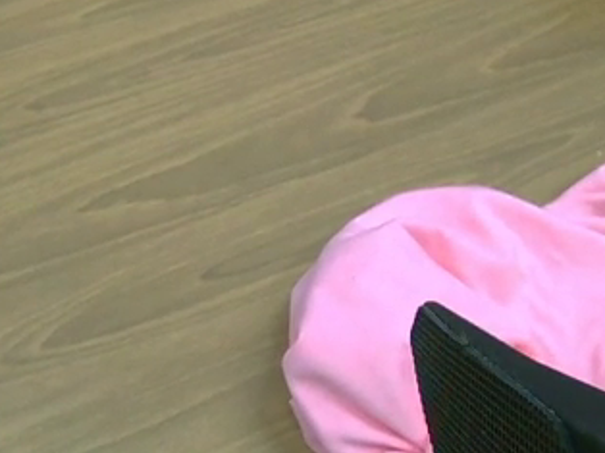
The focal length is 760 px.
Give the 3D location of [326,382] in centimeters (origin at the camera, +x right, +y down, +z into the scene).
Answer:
(1.0, 7.1, 34.5)

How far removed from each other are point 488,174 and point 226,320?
19.4cm

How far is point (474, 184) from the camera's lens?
48.4 cm

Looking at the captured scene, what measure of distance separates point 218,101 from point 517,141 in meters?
0.197

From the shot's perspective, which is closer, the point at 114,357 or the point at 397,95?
the point at 114,357

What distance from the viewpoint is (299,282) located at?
0.403 m

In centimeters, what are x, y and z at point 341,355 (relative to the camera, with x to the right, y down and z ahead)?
(1.7, 5.8, 34.5)

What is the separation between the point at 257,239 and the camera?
0.447 m

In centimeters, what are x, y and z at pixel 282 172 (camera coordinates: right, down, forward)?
(-1.3, -3.4, 47.6)

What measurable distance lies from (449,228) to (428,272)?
48 mm

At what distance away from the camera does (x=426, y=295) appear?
37.1cm

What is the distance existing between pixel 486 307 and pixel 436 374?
273 mm

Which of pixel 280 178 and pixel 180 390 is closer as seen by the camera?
pixel 180 390

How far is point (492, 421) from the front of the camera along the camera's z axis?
0.358 ft

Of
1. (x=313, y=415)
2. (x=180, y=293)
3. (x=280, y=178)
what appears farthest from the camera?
(x=280, y=178)

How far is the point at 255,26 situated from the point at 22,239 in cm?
23.1

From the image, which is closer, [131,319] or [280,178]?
[131,319]

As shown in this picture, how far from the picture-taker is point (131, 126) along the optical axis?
1.594ft

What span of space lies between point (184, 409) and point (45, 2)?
33.2 centimetres

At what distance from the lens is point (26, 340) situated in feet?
1.309

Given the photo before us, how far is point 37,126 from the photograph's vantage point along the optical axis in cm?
48.0

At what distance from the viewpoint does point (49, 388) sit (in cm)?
38.6

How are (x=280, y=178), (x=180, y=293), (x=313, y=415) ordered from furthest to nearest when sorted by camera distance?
(x=280, y=178)
(x=180, y=293)
(x=313, y=415)
